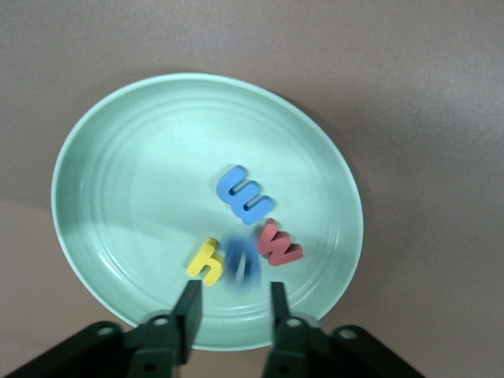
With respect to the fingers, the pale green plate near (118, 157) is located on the left.
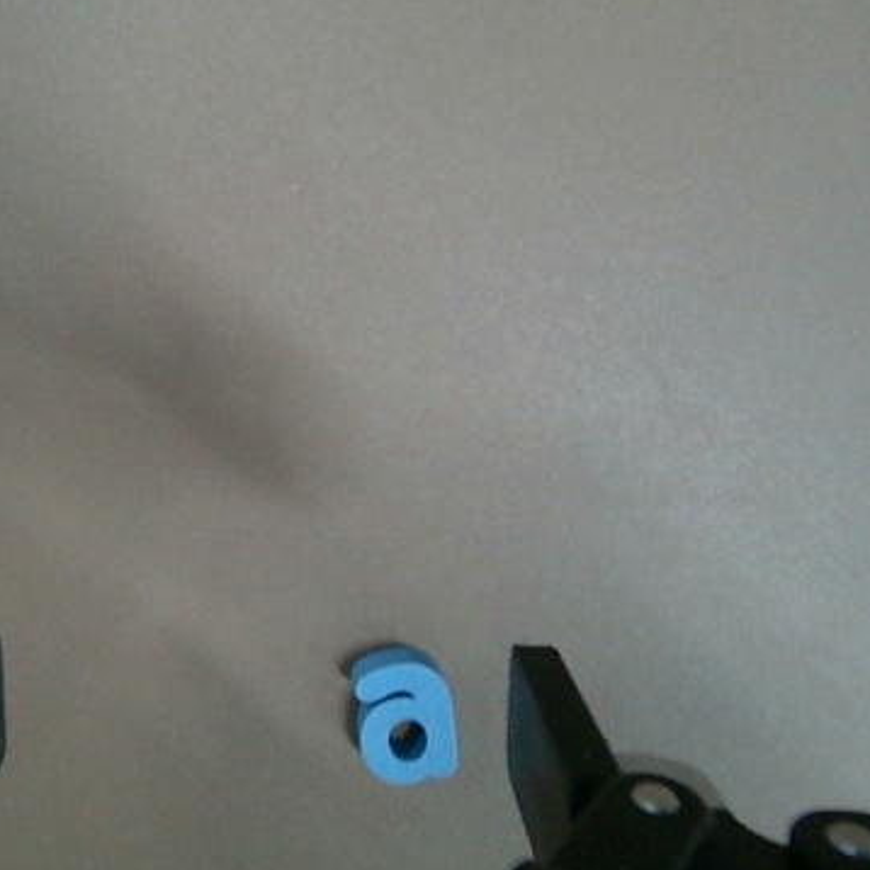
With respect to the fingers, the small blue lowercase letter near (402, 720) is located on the right.
